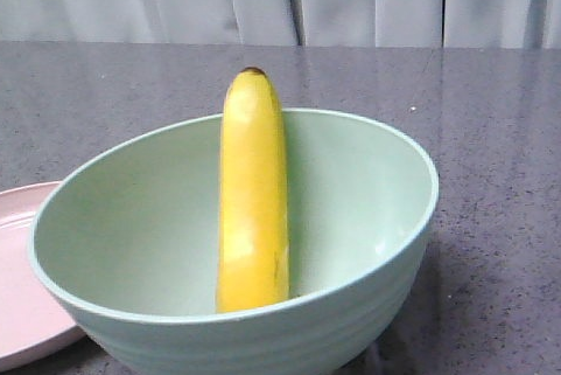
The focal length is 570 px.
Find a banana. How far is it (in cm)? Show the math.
Pixel: (254, 243)
Edge pixels: (219, 189), (286, 189)
Size in pixels = 286 - 219 = 67 px
Real size: about 3.8 cm
Distance = focal length * real size / size in pixels = 570 * 3.8 / 67 = 32.3 cm
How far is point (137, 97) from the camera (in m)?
0.683
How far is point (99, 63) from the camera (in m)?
0.792
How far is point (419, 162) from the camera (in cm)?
30.8
